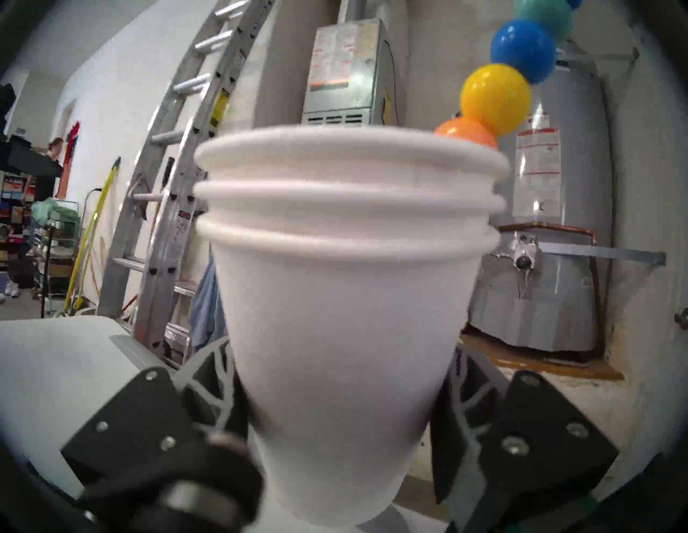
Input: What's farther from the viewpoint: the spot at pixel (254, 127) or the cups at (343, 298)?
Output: the spot at pixel (254, 127)
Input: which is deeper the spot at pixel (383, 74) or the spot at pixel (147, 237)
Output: the spot at pixel (147, 237)
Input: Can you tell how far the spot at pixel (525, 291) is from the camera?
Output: 93.7 centimetres
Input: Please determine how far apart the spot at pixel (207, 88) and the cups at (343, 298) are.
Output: 136.1 centimetres
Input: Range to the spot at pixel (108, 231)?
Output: 179.9 centimetres
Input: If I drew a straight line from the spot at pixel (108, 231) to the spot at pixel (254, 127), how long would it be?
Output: 152.3 centimetres
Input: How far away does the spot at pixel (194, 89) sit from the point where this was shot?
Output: 117.5 centimetres
